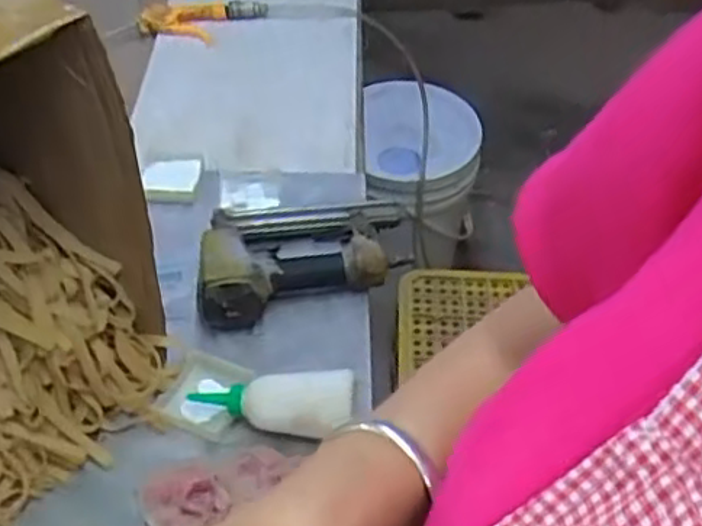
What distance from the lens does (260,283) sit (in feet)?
2.691

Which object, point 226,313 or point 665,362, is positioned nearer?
point 665,362

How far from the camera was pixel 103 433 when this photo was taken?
74.5cm

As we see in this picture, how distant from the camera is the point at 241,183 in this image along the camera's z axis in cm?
98.6

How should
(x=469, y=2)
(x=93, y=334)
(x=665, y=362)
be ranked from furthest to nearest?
(x=469, y=2) → (x=93, y=334) → (x=665, y=362)

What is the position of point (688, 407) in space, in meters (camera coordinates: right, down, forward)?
(0.080, 0.034, 0.188)

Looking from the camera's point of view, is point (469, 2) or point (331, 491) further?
point (469, 2)

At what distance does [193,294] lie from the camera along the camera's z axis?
2.850ft

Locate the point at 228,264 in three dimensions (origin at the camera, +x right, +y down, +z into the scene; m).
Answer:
(-0.121, 0.001, 0.808)

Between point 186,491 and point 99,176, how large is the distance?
274 millimetres

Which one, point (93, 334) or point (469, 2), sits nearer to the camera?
point (93, 334)

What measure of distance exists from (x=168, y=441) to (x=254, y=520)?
1.742ft

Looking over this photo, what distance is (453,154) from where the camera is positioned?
1459mm

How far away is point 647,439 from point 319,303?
0.686 meters

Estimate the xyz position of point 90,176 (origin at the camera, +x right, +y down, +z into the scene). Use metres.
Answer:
(-0.198, -0.066, 0.630)

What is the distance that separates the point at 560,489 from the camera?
0.206 meters

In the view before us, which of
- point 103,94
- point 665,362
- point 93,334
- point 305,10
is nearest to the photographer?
point 665,362

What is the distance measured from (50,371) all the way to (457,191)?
3.167ft

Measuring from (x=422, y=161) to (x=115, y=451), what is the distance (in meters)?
0.846

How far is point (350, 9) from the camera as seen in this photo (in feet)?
4.138

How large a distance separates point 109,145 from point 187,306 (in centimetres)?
28.0

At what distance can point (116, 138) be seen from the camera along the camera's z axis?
0.612 meters

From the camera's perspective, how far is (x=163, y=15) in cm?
123.7
